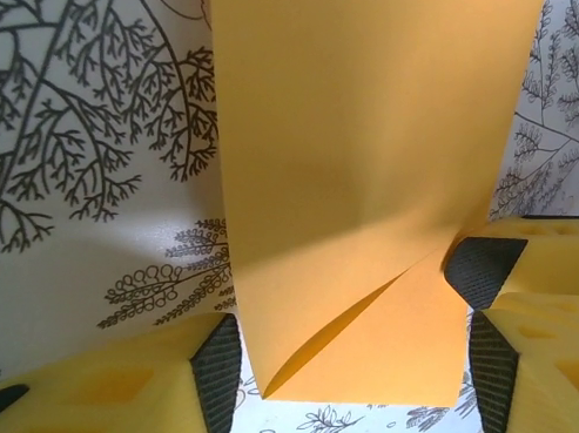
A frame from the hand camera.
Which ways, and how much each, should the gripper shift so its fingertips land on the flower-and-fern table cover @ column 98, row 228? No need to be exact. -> left 4 centimeters; up 3 centimeters; back 1 centimeter
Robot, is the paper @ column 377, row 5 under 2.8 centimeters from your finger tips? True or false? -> false
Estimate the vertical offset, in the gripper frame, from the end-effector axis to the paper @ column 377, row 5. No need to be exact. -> up 6 centimeters
